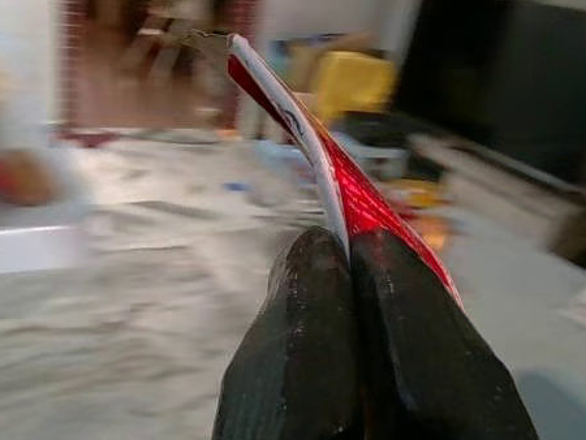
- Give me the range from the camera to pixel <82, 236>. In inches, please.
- Approximately 16.0 inches.
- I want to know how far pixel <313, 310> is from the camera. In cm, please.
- It's roughly 6.6 centimeters from the lens.
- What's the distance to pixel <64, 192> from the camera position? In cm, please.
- Roughly 43.1 centimeters.
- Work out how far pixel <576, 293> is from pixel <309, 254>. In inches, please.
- 42.5 inches
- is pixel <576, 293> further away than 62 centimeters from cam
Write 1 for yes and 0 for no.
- 1
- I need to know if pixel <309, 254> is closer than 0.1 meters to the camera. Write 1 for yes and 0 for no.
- 1
